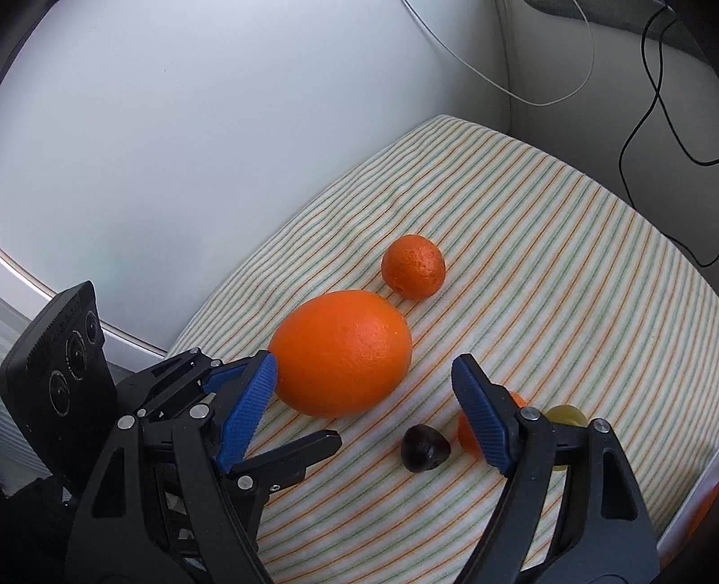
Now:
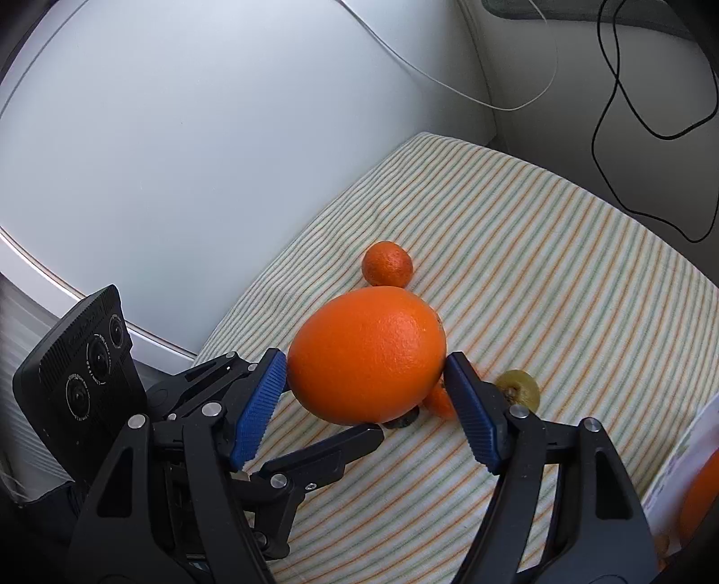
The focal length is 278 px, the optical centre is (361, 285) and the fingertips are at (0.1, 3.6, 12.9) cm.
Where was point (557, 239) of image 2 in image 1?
[603, 254]
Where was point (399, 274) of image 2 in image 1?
[433, 279]
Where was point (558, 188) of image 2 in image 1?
[600, 197]
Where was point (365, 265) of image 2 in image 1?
[388, 263]
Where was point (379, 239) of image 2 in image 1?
[398, 231]
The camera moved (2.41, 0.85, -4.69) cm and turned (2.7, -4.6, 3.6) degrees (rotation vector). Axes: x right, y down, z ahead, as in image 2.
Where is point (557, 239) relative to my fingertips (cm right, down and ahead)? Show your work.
Same point in image 1: (603, 254)
Lens distortion: too large to triangulate
Depth by eye ≈ 16.5 cm
Right of the camera ≈ 14.5 cm
Down from the camera ≈ -3.4 cm
Offset = (right, down, depth) − fingertips = (14.5, -3.4, 16.5) − (0.1, 3.6, 12.9) = (14.4, -7.0, 3.6) cm
Would the fingertips close on that exact spot? no
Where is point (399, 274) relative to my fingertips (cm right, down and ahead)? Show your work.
Same point in image 1: (433, 279)
Lens distortion: small
With the camera's turn undone = (433, 279) rotated by (-2.7, 4.6, -3.6) degrees = (457, 287)
Parallax in x = 457 − 399 = 58 px
Pixels from centre = 457 − 361 = 96 px
Depth = (focal length × move right − pixels from centre × move ahead) / parallax = (278 × 2.41 − 96 × (-4.69)) / 58 = (669.98 − (-450.24)) / 58 = 1120.22 / 58 = 19.3 cm
Right of the camera = (x − centre x) × depth / focal length = (399 − 361) × 19.3 / 278 = 2.6 cm
Down from the camera = (y − centre y) × depth / focal length = (274 − 285) × 19.3 / 278 = -0.8 cm
Offset = (right, down, depth) − fingertips = (2.6, -0.8, 19.3) − (0.1, 3.6, 12.9) = (2.5, -4.4, 6.4) cm
Would the fingertips close on that exact spot? no
